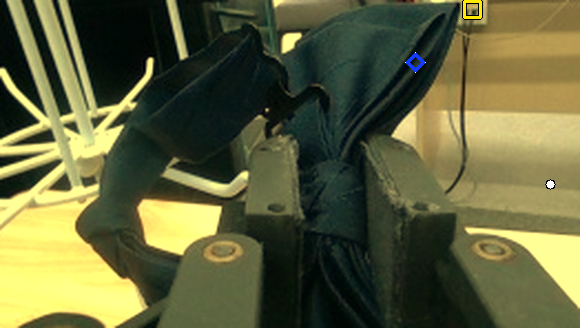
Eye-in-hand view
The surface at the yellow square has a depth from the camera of 126.5 cm.
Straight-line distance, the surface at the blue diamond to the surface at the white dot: 172.7 cm.
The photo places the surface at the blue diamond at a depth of 10.7 cm.
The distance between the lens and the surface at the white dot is 161.0 cm.
